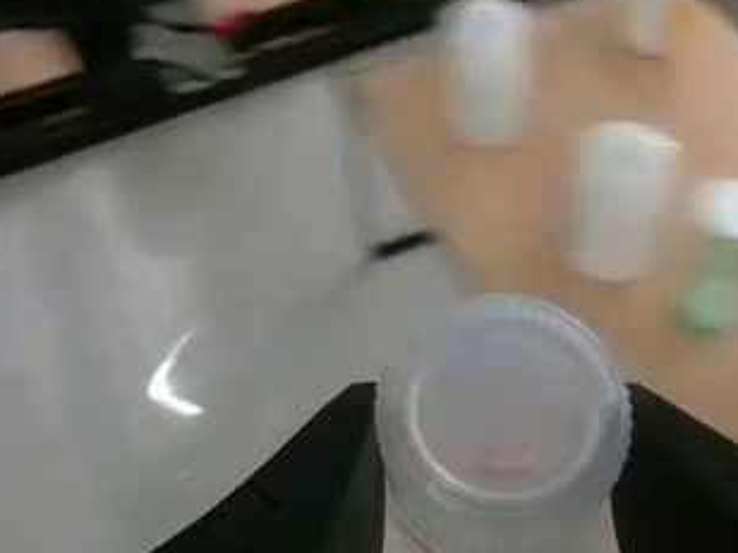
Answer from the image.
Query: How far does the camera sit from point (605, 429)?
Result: 9.1 cm
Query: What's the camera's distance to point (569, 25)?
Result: 41.1 cm
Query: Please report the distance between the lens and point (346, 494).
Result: 7.2 cm
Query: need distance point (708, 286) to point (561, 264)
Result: 6.4 cm
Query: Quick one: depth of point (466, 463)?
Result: 9.1 cm
